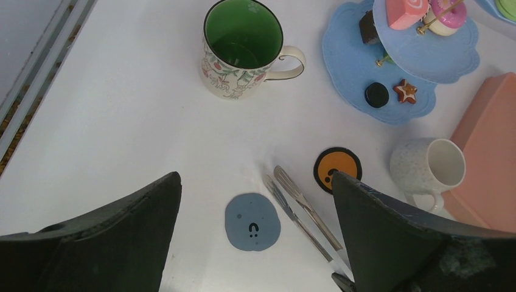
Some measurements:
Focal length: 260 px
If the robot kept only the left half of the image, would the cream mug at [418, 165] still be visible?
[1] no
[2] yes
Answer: 1
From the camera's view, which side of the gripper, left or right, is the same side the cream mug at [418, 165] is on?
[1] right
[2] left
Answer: 1
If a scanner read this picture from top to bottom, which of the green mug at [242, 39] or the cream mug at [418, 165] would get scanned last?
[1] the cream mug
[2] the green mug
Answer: 1
